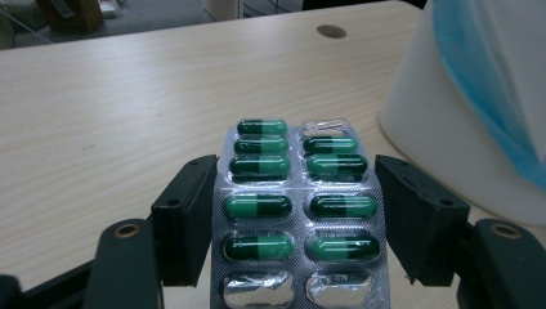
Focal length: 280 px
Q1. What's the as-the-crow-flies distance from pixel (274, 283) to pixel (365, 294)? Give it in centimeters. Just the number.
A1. 2.5

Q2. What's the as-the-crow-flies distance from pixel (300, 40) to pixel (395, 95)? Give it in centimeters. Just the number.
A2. 20.0

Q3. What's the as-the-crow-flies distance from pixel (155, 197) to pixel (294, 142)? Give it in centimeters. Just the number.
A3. 15.1

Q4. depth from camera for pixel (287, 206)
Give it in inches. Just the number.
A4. 3.2

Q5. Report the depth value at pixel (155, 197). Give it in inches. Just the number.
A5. 8.5

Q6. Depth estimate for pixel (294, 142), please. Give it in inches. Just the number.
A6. 4.3

